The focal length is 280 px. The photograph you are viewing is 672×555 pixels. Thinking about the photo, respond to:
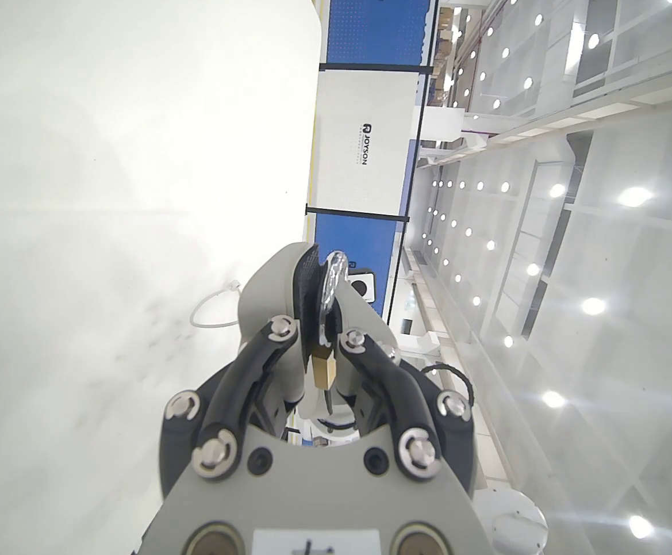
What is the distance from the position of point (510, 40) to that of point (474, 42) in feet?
4.20

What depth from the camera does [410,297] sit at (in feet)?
30.80

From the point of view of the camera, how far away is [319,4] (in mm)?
2364

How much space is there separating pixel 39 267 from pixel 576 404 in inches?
326.98

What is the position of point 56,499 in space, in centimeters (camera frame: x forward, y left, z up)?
(14.1, 16.6, -13.3)

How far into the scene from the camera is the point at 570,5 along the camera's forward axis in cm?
565.9

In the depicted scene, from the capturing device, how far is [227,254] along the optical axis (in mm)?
304

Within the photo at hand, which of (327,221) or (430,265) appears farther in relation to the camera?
(430,265)

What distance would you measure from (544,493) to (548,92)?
9.64 metres

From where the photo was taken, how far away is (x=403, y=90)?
2.52 m

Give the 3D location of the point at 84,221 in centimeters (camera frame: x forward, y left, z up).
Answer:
(13.6, 13.6, 3.0)

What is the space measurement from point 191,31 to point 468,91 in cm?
1172.4

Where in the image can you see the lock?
(325,371)

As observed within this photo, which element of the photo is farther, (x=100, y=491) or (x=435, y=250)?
(x=435, y=250)

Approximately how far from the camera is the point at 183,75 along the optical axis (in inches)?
7.26

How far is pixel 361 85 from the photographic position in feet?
8.41

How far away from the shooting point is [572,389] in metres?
5.99

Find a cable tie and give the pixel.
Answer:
[210,313]

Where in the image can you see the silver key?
(336, 267)

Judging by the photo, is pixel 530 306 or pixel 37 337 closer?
pixel 37 337
